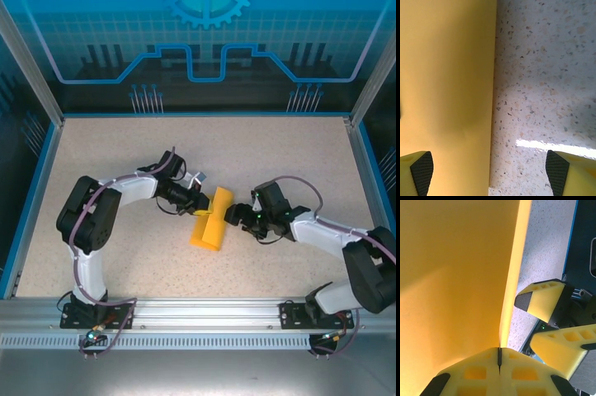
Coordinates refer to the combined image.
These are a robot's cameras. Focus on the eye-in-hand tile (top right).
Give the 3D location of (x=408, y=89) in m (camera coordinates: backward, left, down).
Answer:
(-0.103, 0.060, -0.006)

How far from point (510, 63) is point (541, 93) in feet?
0.111

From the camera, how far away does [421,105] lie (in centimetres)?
10.3

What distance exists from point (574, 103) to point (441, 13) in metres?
0.098

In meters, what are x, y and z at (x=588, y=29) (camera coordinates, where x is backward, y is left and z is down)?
(-0.095, -0.052, -0.039)

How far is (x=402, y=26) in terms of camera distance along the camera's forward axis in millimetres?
90

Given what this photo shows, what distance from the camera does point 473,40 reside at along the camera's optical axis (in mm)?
97

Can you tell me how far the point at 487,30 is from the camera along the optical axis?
0.102m

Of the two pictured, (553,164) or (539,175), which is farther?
(539,175)

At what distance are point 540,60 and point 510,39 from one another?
0.094 feet

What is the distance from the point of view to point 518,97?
130mm

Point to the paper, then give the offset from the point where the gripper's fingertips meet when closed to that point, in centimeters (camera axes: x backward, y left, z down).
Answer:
[438, 73], offset (-0.4, 3.2, -5.1)

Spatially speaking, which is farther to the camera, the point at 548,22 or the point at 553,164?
the point at 548,22

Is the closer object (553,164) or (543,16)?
(553,164)

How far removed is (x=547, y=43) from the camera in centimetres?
10.9

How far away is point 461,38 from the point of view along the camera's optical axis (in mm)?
94

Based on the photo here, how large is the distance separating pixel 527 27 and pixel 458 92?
0.220 ft

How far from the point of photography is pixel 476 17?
0.095 metres
